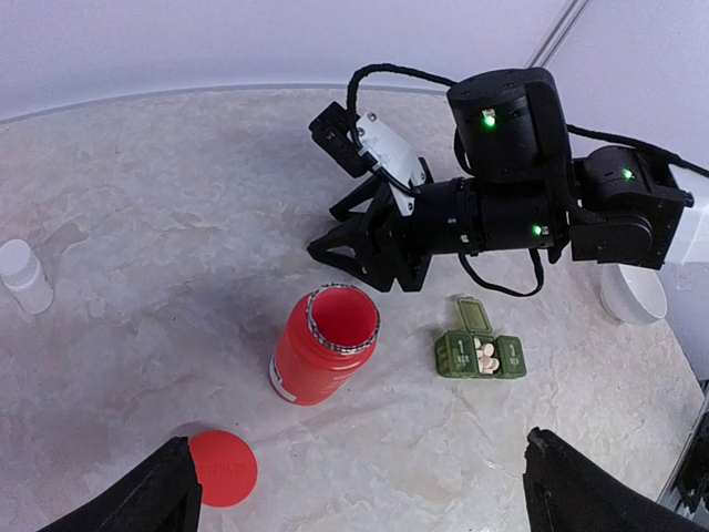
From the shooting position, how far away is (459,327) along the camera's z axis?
367 millimetres

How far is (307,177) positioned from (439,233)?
185 millimetres

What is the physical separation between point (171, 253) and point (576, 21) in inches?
33.04

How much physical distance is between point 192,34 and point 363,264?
1.170ft

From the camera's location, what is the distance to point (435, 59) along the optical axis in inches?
23.86

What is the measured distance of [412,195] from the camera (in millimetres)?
278

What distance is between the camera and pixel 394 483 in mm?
263

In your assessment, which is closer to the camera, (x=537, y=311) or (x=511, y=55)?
(x=537, y=311)

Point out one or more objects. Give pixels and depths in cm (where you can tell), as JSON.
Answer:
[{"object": "small white bottle", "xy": [24, 275], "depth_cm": 20.0}, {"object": "white bowl", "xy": [636, 293]}, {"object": "containers", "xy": [481, 355], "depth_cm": 33.3}, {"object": "open red bottle", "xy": [326, 346], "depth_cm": 19.7}, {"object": "red cap", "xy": [221, 468], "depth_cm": 21.4}]

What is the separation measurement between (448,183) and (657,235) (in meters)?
0.15

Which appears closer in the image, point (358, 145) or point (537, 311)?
point (358, 145)

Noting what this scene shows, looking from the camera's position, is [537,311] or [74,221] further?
[537,311]

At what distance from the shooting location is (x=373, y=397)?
11.73 inches

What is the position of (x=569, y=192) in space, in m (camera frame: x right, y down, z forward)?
(0.136, -0.047, 0.220)

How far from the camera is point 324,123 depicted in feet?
0.87

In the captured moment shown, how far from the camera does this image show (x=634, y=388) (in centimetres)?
41.1

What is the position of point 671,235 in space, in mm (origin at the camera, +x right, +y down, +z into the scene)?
(200, -20, 191)

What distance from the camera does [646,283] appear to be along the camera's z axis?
0.46 m
